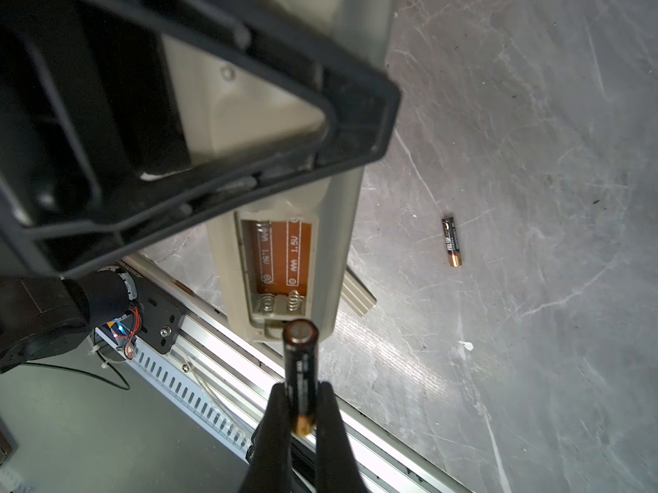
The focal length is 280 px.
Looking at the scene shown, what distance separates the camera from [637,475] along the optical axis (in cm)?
26.6

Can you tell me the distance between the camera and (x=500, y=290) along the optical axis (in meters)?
0.270

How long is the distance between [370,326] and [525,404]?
15.4cm

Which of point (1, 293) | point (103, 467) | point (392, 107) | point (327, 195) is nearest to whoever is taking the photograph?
point (392, 107)

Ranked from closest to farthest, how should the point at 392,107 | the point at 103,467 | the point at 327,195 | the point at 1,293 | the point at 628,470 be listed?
the point at 392,107, the point at 327,195, the point at 1,293, the point at 628,470, the point at 103,467

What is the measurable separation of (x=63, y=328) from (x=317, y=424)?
308mm

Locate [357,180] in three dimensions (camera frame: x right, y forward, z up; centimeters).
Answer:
(0.8, 7.9, 1.7)

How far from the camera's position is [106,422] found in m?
0.396

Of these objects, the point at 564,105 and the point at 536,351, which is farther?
the point at 536,351

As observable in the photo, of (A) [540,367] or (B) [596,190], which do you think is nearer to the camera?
(B) [596,190]

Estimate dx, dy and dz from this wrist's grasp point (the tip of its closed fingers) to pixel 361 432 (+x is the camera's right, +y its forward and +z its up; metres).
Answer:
(0.042, 0.221, -0.146)

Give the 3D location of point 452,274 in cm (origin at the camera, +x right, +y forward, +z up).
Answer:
(11.8, 27.7, -2.5)

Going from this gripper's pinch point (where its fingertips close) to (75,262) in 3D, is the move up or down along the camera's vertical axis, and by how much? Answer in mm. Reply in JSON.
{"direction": "up", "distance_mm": 45}

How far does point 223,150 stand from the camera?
0.066 m

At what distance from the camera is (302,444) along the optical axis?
6.8cm

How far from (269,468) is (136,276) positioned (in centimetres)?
37.6

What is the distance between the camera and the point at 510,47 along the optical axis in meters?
0.246

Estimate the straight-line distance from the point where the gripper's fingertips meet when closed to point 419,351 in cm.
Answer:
22.5

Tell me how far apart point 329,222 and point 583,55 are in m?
0.293

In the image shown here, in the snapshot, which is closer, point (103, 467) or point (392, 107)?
point (392, 107)

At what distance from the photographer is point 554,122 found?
0.246 metres

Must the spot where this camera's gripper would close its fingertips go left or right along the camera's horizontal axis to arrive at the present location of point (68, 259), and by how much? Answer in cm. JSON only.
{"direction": "left", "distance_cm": 4.9}

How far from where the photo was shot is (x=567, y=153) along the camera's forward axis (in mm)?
247

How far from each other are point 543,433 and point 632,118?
26.5 centimetres

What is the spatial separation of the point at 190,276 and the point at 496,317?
33.9cm

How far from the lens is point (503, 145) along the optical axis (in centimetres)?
25.5

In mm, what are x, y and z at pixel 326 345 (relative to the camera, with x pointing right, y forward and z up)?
(-4, 311, -103)
